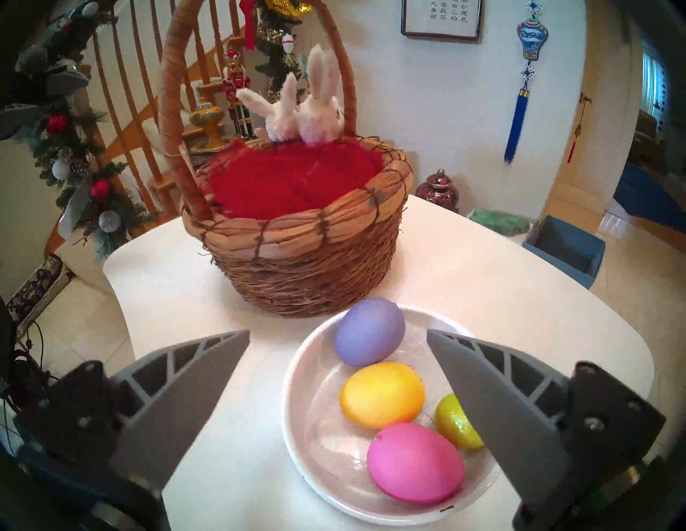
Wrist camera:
The spot at (x=466, y=55) sits 102 centimeters from the camera.
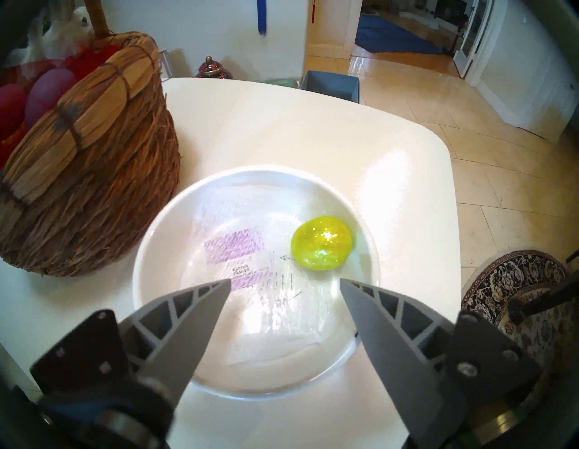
The white bowl at (x=163, y=226) sits 14 centimeters from the camera.
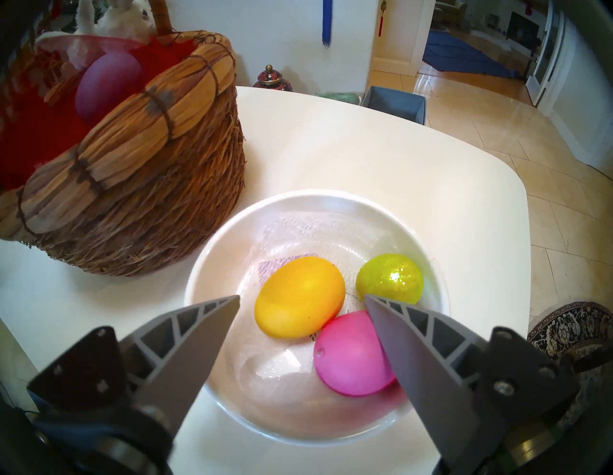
The basket at (x=139, y=212) sits 12 centimeters from the camera.
